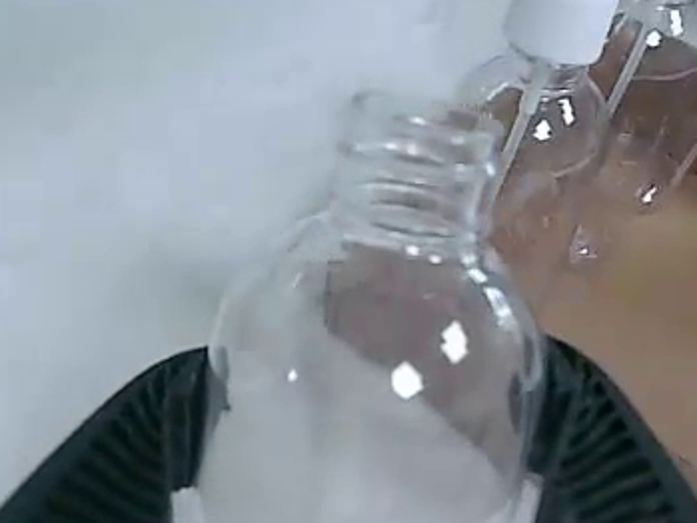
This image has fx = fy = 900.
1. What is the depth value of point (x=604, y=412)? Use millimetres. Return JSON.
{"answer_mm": 112}
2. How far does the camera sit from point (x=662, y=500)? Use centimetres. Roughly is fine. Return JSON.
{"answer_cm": 9}
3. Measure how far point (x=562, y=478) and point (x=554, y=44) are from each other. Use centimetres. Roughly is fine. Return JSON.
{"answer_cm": 13}
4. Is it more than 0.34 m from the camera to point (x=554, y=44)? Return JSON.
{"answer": false}
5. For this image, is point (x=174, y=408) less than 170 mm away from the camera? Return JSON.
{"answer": true}
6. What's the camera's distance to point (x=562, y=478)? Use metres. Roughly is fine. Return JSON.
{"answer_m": 0.10}
